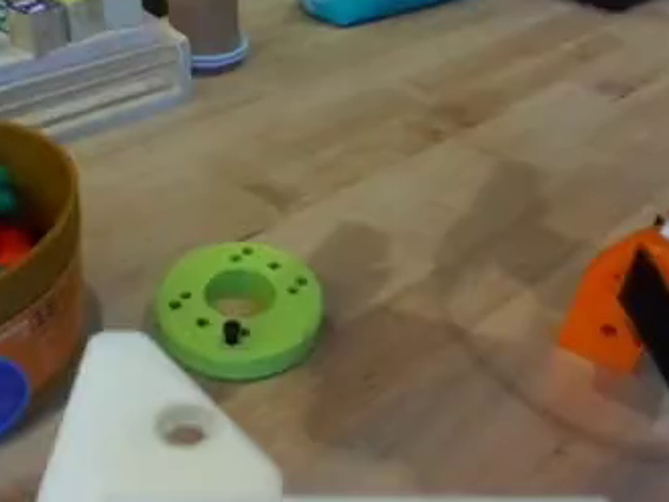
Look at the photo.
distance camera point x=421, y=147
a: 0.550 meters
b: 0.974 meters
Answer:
a
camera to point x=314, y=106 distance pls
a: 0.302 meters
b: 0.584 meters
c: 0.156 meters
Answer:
b
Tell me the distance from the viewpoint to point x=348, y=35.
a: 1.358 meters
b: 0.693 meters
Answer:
b
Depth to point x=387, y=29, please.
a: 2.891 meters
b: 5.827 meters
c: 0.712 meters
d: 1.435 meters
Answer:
c
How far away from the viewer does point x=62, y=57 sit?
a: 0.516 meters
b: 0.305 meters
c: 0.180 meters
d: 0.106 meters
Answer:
a
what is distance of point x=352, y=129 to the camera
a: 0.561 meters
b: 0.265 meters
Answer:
a
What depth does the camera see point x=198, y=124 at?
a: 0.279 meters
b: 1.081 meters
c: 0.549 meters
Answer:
c
